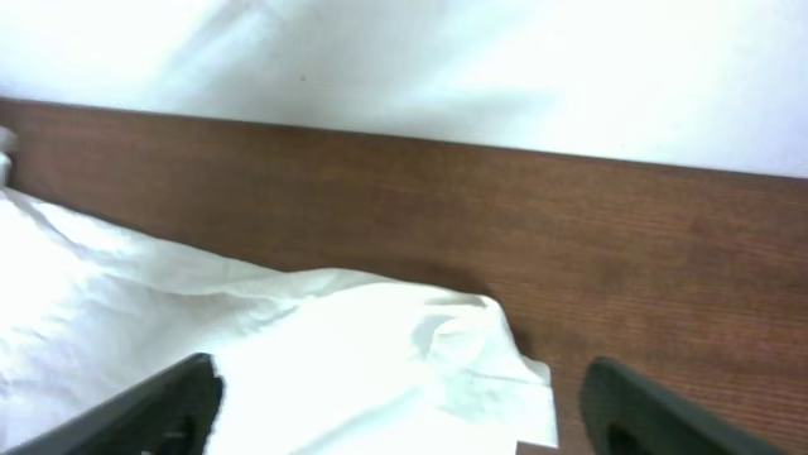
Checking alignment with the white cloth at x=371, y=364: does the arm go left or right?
left
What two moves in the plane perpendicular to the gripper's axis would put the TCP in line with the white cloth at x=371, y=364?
left by 16 mm / down by 89 mm
